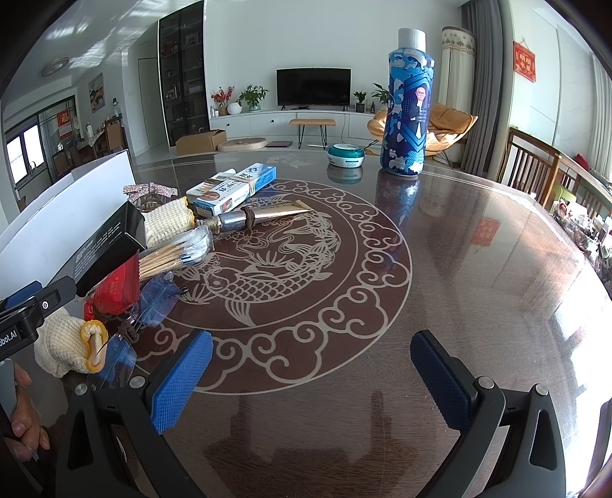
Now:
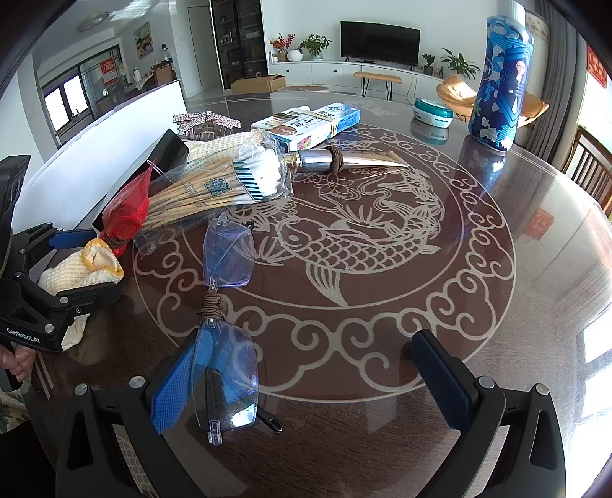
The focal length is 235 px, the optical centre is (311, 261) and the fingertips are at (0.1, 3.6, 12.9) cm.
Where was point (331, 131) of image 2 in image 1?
[250, 191]
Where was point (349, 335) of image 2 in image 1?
[257, 345]
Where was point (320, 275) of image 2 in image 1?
[235, 307]
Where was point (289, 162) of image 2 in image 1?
[212, 225]
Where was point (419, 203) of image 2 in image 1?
[317, 241]
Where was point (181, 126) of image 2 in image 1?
[130, 197]
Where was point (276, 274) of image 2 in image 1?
[204, 310]
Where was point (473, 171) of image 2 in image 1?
[386, 201]
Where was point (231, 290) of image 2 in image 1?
[175, 325]
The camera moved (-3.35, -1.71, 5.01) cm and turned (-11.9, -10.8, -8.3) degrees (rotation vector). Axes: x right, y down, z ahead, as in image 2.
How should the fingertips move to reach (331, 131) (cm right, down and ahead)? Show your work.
Match in image 1: (250, 191)
Lens distortion: too large to triangulate
Depth: about 24.9 cm
Right of the camera: about 2.4 cm
Down from the camera: about -15.5 cm
Offset = (right, down, depth) - fingertips = (2.4, -15.5, 24.9) - (0.1, 3.6, 12.9) = (2.3, -19.1, 12.0) cm
If I closed now, would that point be between the fingertips? no
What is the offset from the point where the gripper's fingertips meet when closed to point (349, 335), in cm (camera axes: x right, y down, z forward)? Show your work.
Match in image 1: (257, 345)
Lens distortion: too large to triangulate
Depth: about 11.9 cm
Right of the camera: about 2.0 cm
Down from the camera: about 3.9 cm
Offset = (right, down, depth) - fingertips = (2.0, 3.9, 11.9) - (0.1, 3.6, 12.9) = (1.9, 0.3, -1.0) cm
If I closed now, would that point be between the fingertips? yes
